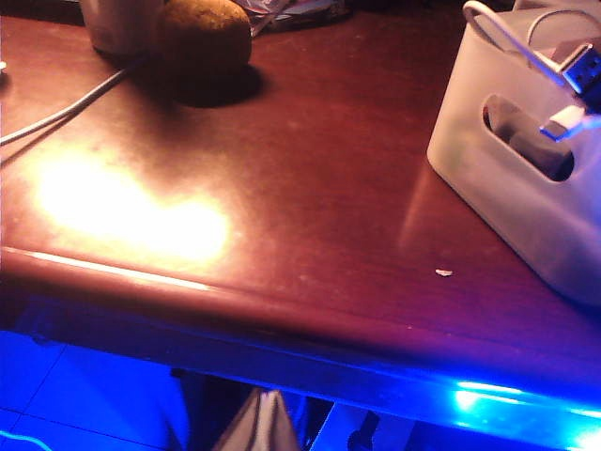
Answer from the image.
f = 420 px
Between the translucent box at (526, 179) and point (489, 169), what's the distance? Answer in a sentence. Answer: They're about 2.3 centimeters apart.
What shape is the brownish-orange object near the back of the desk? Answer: It is round, like a ball.
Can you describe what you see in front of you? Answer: I see a glossy reddish-brown wooden desk with a round brownish-orange object, a white cable and a pale plastic bin with cables hanging out of it, while blue light glows below the desk's edge.
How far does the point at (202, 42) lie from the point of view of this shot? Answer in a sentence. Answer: That's 31.0 centimeters.
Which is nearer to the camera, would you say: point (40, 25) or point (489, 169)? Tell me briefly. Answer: Going with point (489, 169).
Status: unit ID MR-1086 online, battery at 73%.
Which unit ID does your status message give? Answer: MR-1086
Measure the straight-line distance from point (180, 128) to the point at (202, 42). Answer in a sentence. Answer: It's about 7.1 centimeters.
